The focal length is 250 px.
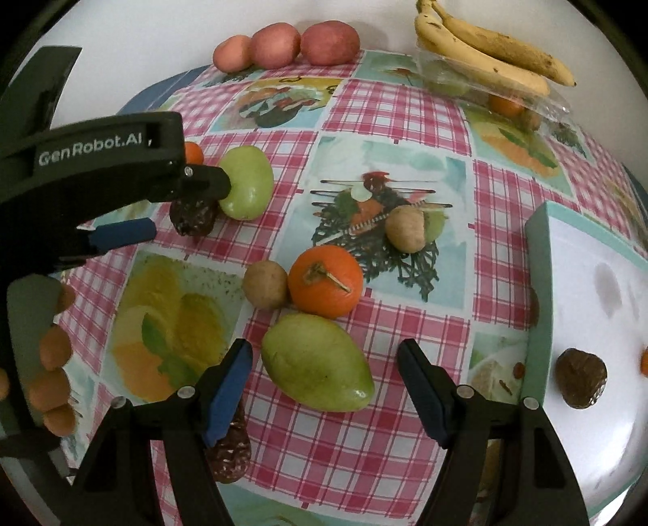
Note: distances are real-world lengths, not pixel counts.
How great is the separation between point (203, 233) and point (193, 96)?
0.28 m

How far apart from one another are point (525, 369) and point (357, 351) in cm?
10.6

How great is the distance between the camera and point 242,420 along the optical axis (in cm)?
10.7

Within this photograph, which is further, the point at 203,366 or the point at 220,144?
the point at 220,144

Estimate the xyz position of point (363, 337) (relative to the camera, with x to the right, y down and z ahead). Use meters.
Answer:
(0.021, 0.031, 0.125)

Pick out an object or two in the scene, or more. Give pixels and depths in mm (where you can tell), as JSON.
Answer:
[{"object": "small tan-brown round fruit", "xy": [265, 284], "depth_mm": 119}, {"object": "smooth green mango-shaped fruit", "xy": [316, 362], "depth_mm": 91}, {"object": "dark brown fruit", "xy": [579, 378]}]

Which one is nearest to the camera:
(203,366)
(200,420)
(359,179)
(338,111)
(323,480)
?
(200,420)

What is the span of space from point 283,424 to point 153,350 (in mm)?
100

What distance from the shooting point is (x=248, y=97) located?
0.22m

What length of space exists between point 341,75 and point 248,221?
224 mm

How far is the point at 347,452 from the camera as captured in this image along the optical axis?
10.4 centimetres

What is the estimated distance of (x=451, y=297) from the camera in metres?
0.12

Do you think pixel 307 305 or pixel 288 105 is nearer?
pixel 307 305

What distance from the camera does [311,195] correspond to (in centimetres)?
15.9

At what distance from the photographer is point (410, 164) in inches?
6.16

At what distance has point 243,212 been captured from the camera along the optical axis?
0.14 metres

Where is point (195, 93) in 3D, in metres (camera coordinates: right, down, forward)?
(-0.186, -0.271, 0.253)

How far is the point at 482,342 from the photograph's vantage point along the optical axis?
11.4 centimetres
